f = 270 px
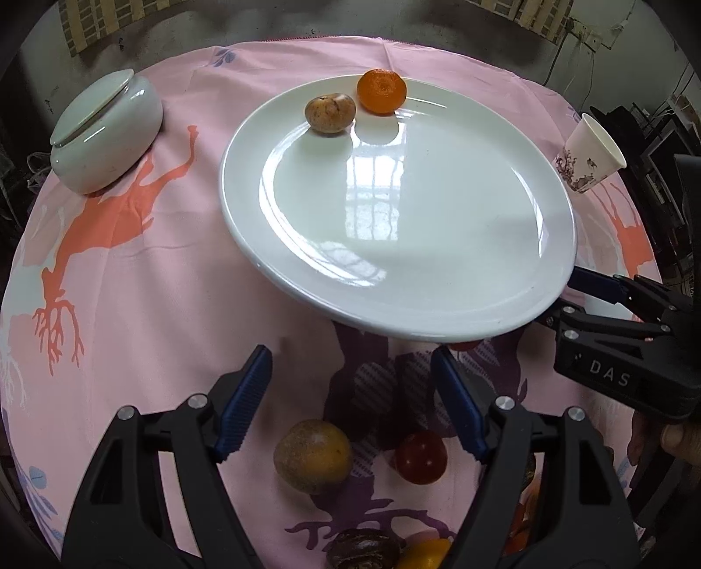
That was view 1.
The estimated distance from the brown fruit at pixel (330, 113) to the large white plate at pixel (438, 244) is 12.6 centimeters.
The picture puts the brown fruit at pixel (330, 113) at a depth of 17.5 centimeters.
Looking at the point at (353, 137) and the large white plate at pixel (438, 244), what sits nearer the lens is the large white plate at pixel (438, 244).
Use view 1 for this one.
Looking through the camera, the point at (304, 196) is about 16.9 centimeters away.
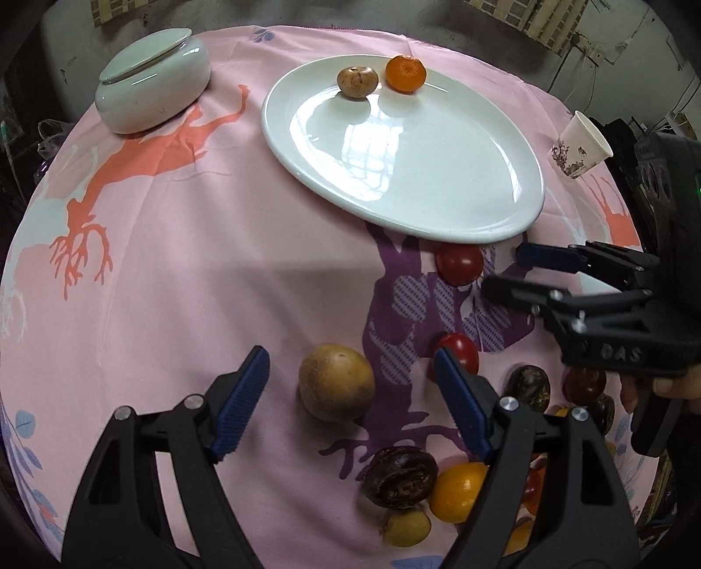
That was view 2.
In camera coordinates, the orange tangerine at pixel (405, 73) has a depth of 22.1 centimeters.
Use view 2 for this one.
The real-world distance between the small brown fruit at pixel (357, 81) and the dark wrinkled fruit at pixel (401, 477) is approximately 30.3 centimeters.
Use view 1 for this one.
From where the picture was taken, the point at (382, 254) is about 15.9 centimeters away.
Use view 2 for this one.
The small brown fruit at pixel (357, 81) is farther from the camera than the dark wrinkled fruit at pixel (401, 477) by 9.3 centimeters.
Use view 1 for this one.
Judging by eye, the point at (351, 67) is 24.2 centimeters from the camera.
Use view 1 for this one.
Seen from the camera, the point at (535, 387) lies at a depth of 14.7 centimeters.
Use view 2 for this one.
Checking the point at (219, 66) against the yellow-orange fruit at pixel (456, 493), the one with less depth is the yellow-orange fruit at pixel (456, 493).
